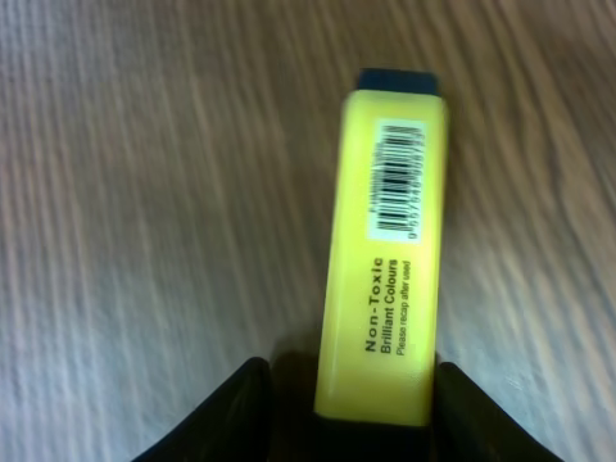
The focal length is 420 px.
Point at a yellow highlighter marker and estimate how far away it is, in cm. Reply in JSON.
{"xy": [375, 379], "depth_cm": 8.3}
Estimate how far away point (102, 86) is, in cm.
11.6
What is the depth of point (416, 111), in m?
0.096
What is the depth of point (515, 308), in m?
0.103
